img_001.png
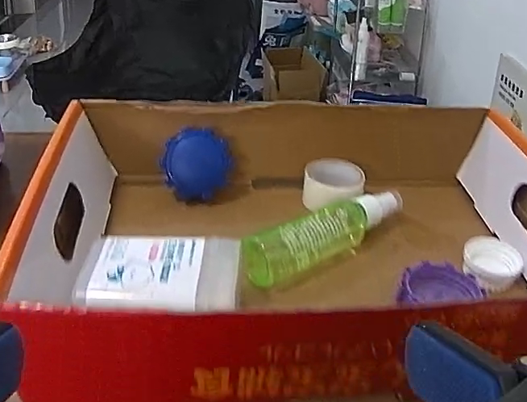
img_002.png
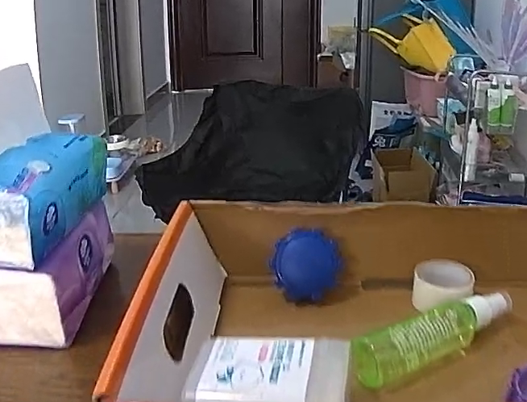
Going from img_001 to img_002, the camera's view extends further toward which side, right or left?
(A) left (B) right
A
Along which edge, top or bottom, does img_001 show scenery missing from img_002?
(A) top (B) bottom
B
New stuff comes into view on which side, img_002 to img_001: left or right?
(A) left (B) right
B
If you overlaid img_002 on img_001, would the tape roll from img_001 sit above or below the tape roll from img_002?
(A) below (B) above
B
